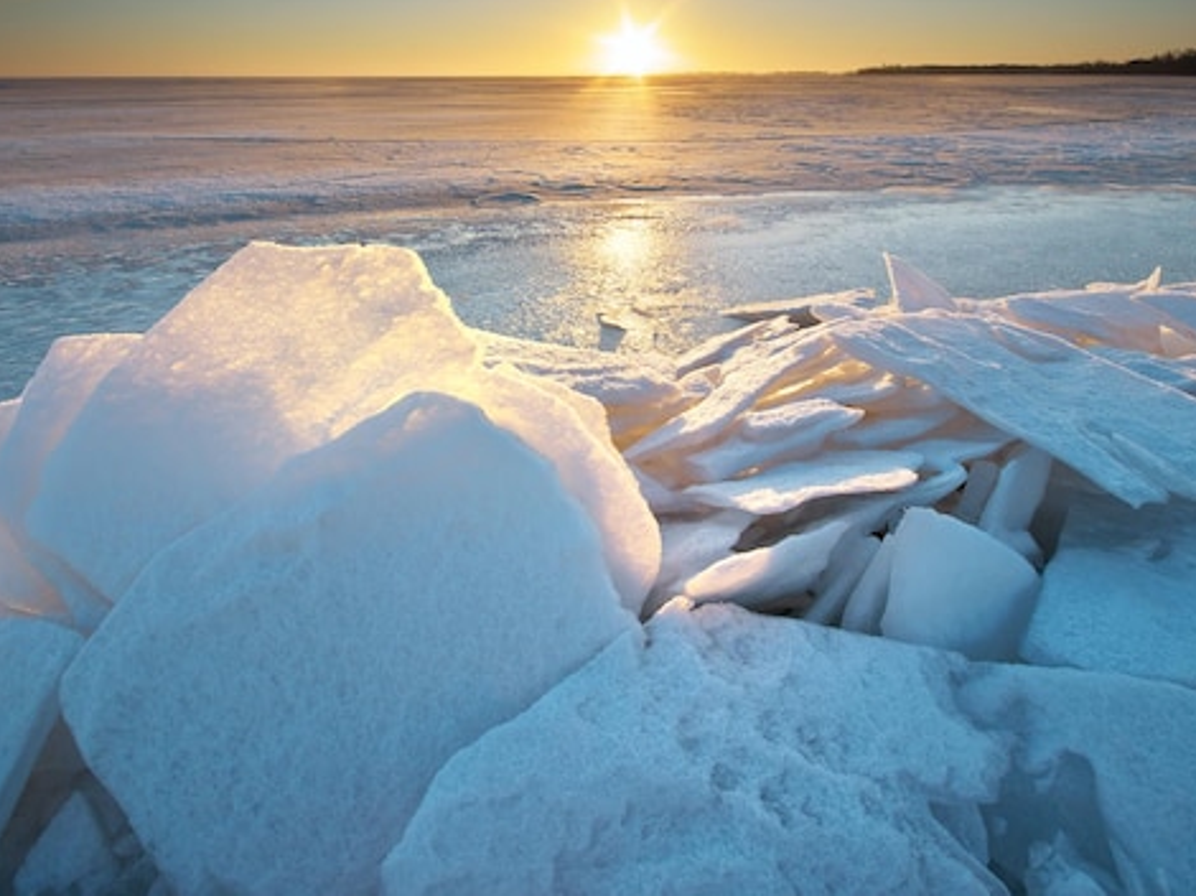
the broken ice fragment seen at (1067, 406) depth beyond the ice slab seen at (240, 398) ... 0.25 m
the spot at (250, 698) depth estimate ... 1.10 m
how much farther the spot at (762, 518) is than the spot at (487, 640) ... 0.32 m
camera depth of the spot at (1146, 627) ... 1.23 m
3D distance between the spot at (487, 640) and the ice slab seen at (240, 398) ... 0.42 m
